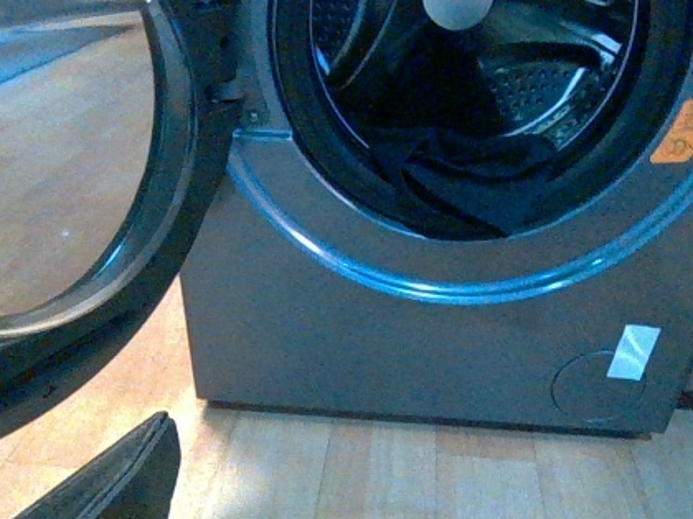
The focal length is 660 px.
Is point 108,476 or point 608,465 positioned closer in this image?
point 108,476

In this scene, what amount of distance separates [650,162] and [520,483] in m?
0.405

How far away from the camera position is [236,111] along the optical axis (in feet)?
2.139

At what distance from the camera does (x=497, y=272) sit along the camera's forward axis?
0.741 m

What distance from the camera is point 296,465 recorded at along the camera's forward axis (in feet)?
2.628

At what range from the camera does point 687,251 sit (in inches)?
27.32

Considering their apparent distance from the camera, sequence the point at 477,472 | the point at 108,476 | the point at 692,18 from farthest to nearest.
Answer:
the point at 477,472, the point at 692,18, the point at 108,476

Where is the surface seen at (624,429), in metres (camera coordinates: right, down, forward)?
(0.369, 0.225, 0.840)

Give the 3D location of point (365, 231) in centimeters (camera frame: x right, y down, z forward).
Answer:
(2.2, -3.0, 73.1)

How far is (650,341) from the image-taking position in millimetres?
760

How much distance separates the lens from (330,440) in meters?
0.837

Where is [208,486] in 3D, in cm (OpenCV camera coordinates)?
(-16.4, 27.1, 77.1)

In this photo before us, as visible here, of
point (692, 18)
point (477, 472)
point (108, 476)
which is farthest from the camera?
point (477, 472)

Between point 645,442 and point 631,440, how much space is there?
0.020 m

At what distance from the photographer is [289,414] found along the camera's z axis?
2.884 feet

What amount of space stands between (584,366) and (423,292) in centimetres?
22.7

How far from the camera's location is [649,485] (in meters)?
0.782

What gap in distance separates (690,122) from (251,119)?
42.9 centimetres

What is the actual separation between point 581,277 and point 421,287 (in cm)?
18.0

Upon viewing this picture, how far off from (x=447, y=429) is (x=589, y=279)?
0.918 feet

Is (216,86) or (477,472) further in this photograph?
(477,472)

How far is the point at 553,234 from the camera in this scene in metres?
0.714

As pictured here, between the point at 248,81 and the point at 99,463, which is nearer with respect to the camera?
the point at 99,463
